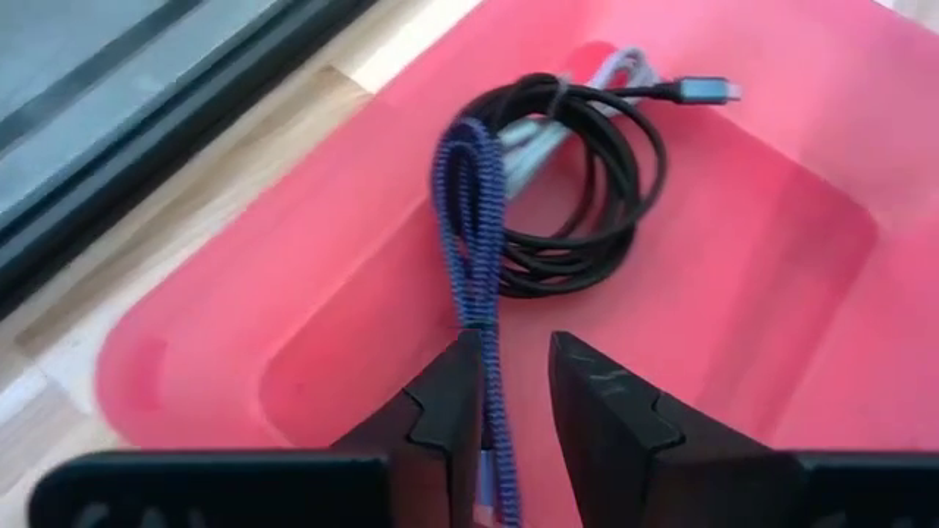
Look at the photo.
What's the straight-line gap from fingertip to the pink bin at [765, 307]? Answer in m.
0.154 metres
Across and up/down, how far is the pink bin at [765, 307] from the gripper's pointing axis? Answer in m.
right: 0.118 metres and down: 0.032 metres
